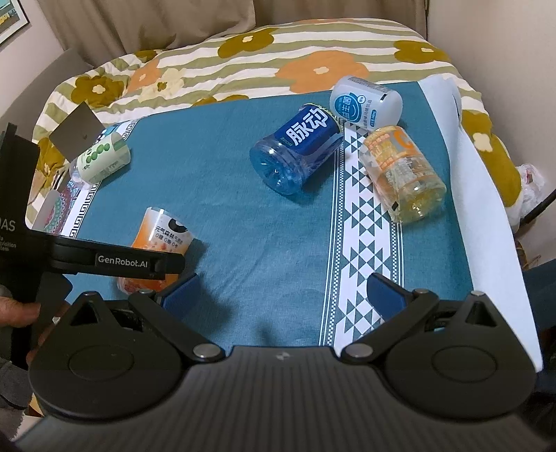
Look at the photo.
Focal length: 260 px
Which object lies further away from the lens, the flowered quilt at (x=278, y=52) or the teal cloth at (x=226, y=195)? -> The flowered quilt.
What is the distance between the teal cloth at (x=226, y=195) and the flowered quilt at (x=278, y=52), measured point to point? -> 31.3 inches.
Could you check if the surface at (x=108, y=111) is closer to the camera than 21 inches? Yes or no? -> No.
